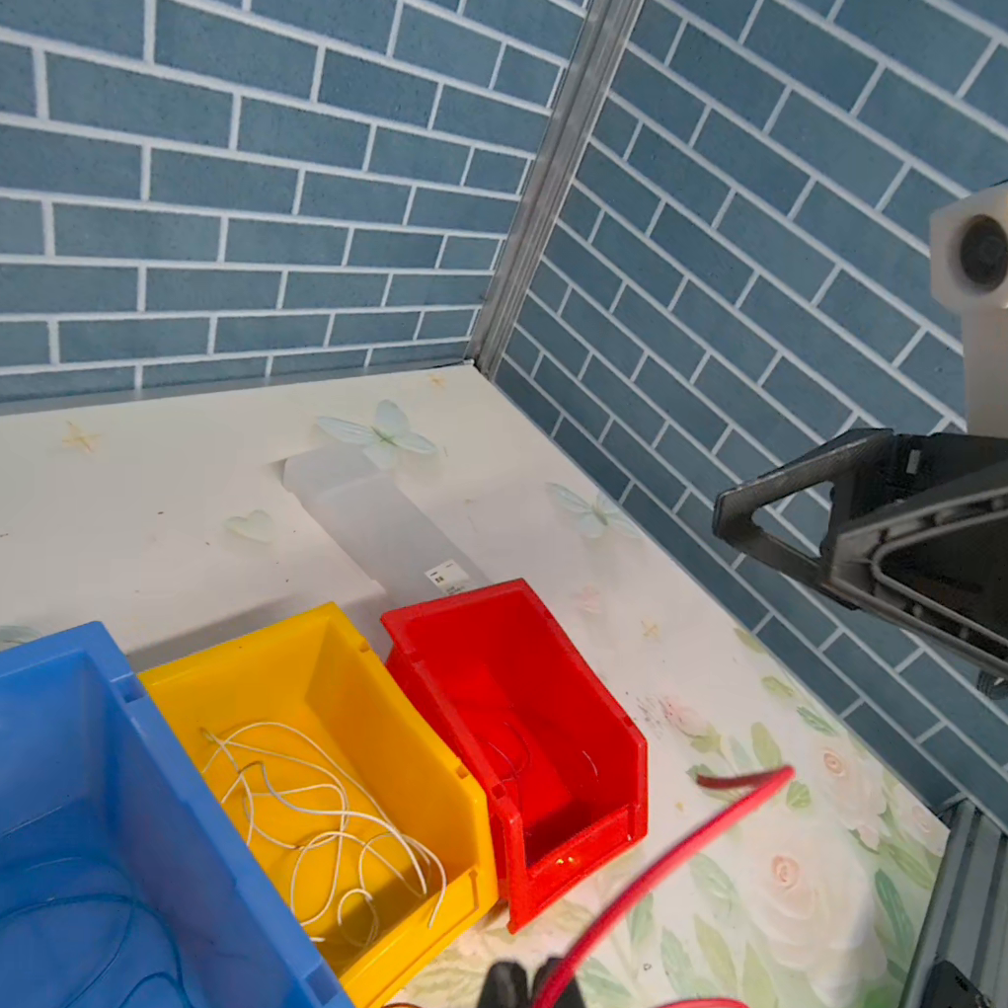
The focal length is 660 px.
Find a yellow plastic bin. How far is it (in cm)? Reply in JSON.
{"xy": [305, 676], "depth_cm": 39.7}
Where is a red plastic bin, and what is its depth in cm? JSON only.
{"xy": [489, 667], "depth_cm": 49.2}
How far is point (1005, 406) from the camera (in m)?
0.215
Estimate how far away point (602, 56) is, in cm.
63.9
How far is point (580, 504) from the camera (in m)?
0.707
